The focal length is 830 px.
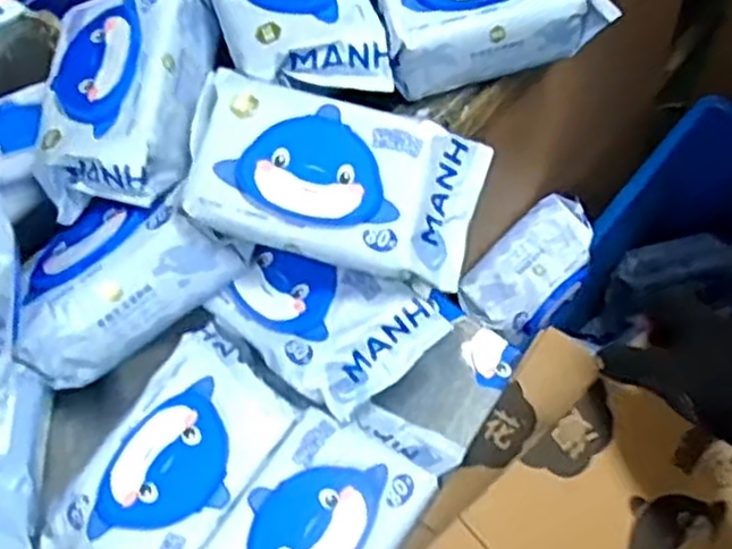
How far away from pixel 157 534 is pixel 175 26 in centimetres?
37.2

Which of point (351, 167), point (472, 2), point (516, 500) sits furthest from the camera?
point (472, 2)

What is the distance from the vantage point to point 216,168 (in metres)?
0.580

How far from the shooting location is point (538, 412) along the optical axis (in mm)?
624

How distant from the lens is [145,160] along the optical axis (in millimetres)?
608

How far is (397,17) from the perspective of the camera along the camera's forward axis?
24.75 inches

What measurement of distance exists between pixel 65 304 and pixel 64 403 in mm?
128

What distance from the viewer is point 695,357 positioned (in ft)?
1.531

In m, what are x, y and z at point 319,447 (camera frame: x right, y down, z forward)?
(-0.032, 0.120, 0.584)

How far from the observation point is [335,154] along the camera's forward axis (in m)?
0.574

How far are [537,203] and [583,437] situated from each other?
485 mm

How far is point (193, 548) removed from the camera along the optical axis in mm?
564

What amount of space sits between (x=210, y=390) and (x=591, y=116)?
2.043 feet

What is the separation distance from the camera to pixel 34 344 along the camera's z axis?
2.014ft

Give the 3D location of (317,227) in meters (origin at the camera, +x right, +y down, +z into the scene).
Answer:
(-0.033, -0.032, 0.574)

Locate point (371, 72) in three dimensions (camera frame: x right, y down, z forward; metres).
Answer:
(0.005, -0.153, 0.627)

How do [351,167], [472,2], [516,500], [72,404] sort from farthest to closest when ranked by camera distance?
[72,404], [472,2], [351,167], [516,500]

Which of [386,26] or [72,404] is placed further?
[72,404]

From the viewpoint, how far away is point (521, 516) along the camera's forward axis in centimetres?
51.3

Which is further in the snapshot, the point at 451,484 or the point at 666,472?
the point at 451,484

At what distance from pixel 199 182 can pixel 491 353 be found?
0.273 m

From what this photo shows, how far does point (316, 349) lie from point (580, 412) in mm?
191
